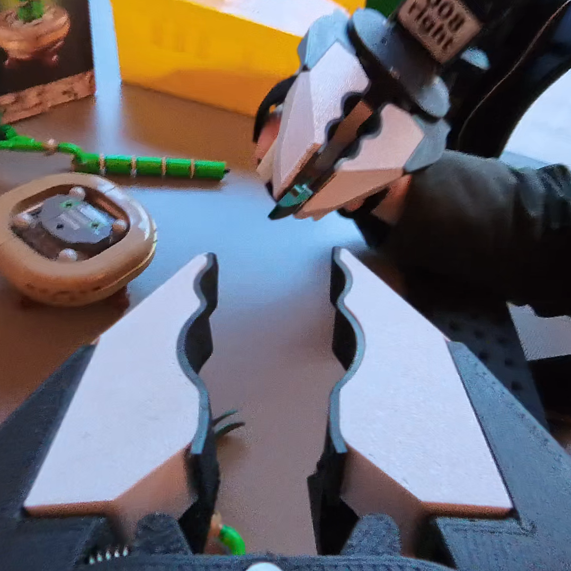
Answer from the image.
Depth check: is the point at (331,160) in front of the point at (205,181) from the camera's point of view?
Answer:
Yes
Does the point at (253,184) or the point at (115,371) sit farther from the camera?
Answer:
The point at (253,184)
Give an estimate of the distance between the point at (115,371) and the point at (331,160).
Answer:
195 millimetres
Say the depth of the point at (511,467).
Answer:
68 millimetres
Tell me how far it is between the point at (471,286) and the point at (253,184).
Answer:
230 millimetres
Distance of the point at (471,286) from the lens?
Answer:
396 millimetres
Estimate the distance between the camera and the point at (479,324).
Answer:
366 millimetres
